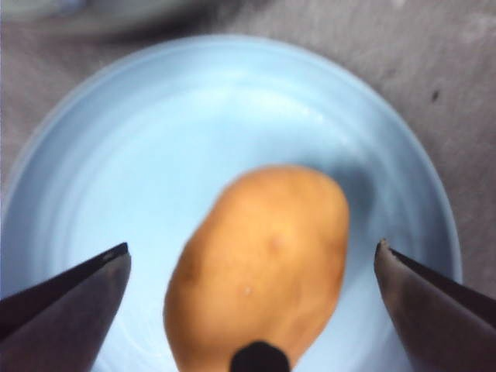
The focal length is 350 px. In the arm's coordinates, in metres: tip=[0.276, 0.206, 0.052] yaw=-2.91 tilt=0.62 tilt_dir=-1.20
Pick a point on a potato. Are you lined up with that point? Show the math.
Potato: pixel (263, 264)
Where the gripper would land if it went straight down: (253, 252)
Error right in the picture ≈ 0.005 m
Error up in the picture ≈ -0.005 m
Picture right, in the arm's axes = (cos(yaw), sin(yaw)) = (cos(-2.91), sin(-2.91)) = (-0.973, -0.230)
Picture up, in the arm's axes = (-sin(yaw), cos(yaw)) = (0.230, -0.973)
Move = error right × picture right + error up × picture up = 0.005 × (-0.973, -0.230) + (-0.005) × (0.230, -0.973) = (-0.006, 0.004) m
New position = tip + move = (0.276, 0.206) + (-0.006, 0.004) = (0.270, 0.210) m
Distance to move = √((-0.006)² + 0.004²) = 0.007 m
Lined up (within 0.02 m)? 0.007 < 0.02, so yes
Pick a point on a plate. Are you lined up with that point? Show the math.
Plate: pixel (156, 139)
Where the gripper would land if it went straight down: (253, 252)
Error right in the picture ≈ -0.053 m
Error up in the picture ≈ 0.058 m
Picture right, in the arm's axes = (cos(yaw), sin(yaw)) = (cos(-2.91), sin(-2.91)) = (-0.973, -0.230)
Picture up, in the arm's axes = (-sin(yaw), cos(yaw)) = (0.230, -0.973)
Move = error right × picture right + error up × picture up = -0.053 × (-0.973, -0.230) + 0.058 × (0.230, -0.973) = (0.065, -0.044) m
New position = tip + move = (0.276, 0.206) + (0.065, -0.044) = (0.341, 0.162) m
Distance to move = √(0.065² + (-0.044)²) = 0.078 m
Lined up (within 0.02 m)? 0.078 ≥ 0.02, so no
